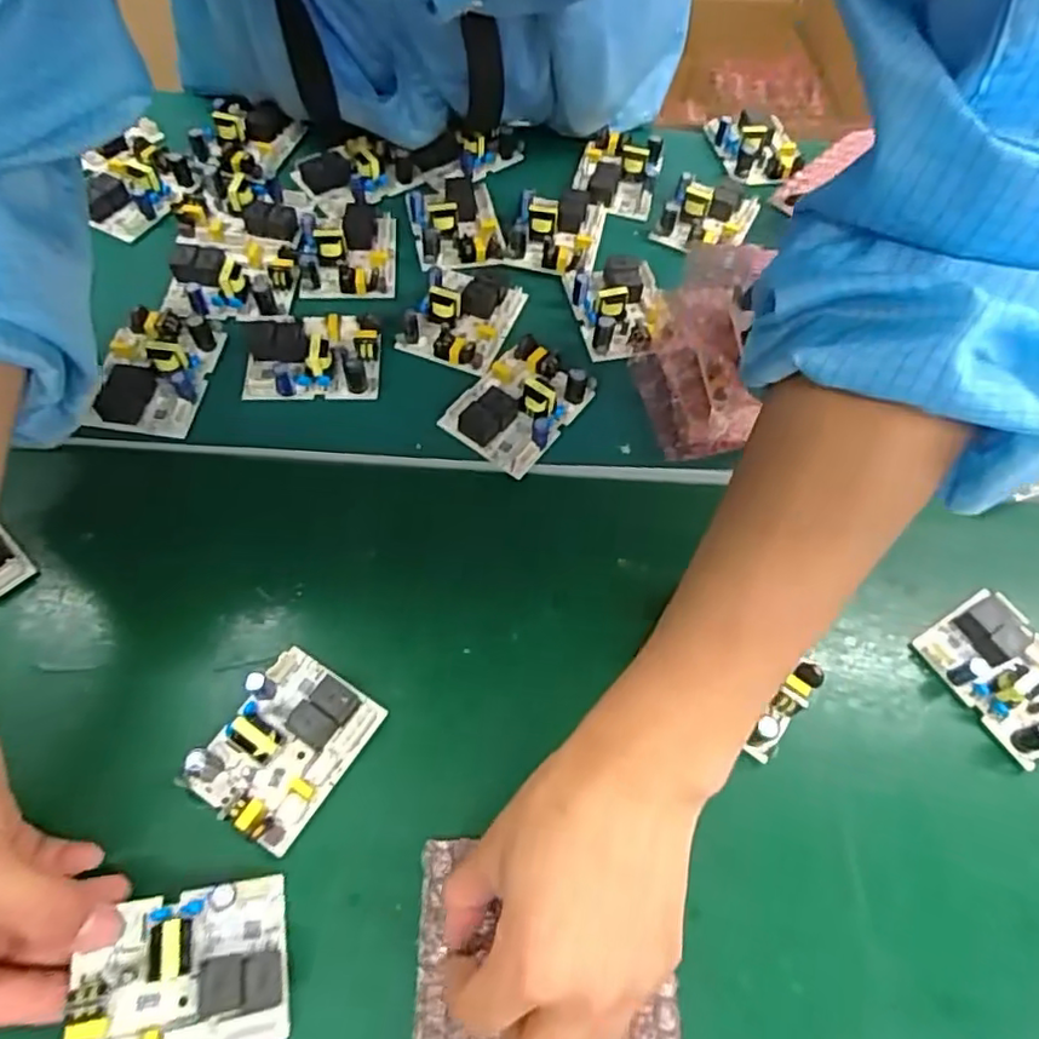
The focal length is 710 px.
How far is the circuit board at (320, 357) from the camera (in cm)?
42.9
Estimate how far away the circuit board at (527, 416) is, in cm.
42.4
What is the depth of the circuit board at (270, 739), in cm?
33.9
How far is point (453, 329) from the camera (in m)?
0.44
